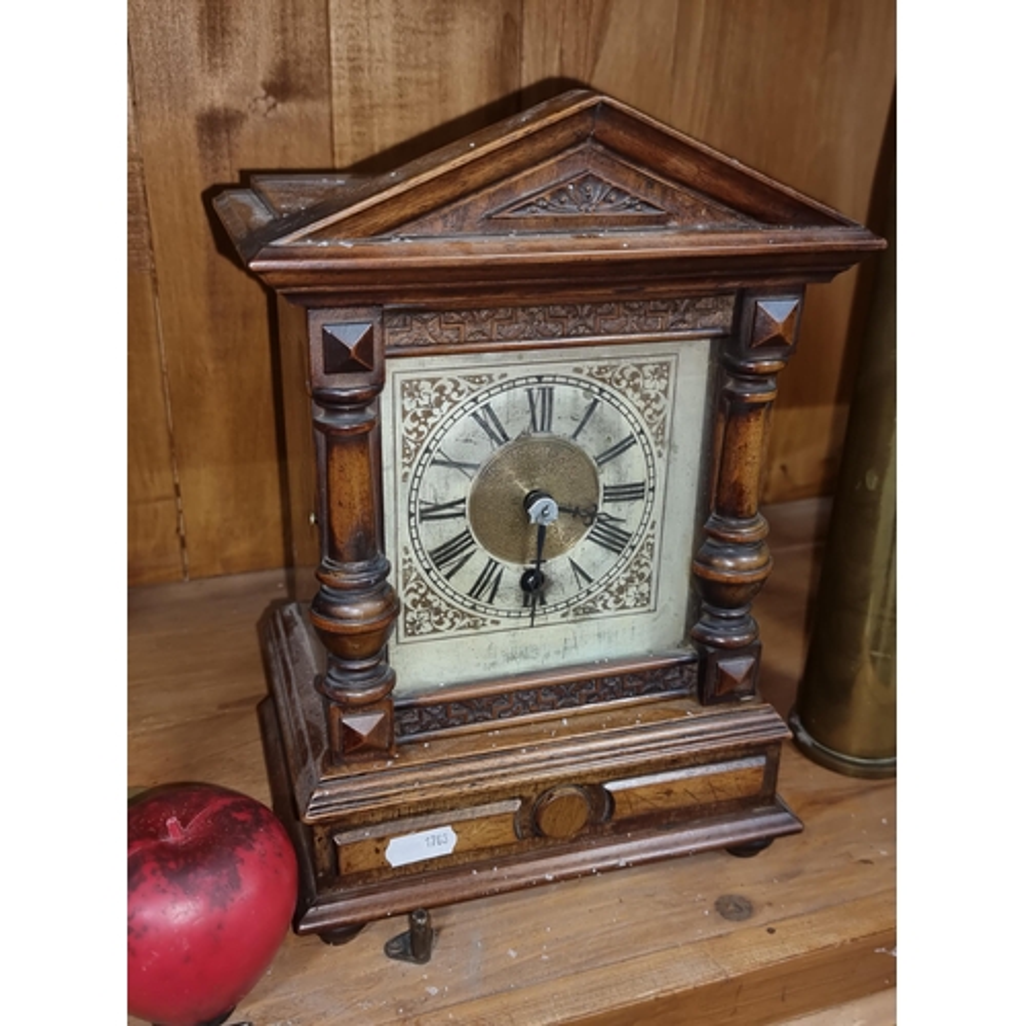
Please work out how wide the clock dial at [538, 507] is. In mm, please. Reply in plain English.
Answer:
Edge to edge, the clock dial at [538, 507] spans 156 mm.
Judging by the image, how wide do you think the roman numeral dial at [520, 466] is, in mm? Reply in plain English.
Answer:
For the roman numeral dial at [520, 466], the width is 105 mm.
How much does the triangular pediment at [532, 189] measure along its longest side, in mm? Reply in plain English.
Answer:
The maximum extent of the triangular pediment at [532, 189] is roughly 238 mm.
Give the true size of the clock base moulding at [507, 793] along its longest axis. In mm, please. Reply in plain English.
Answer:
The real-world length of the clock base moulding at [507, 793] comes to approximately 218 mm.
